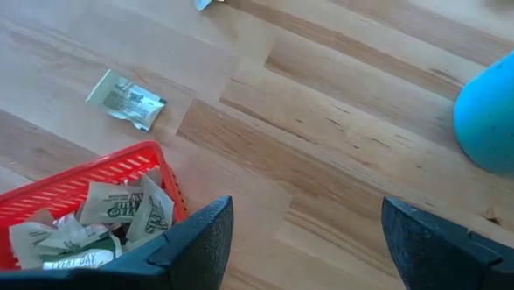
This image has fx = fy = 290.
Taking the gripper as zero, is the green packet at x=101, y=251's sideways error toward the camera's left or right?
left

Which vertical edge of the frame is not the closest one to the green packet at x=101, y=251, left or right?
right

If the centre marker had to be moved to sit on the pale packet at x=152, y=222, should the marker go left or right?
left

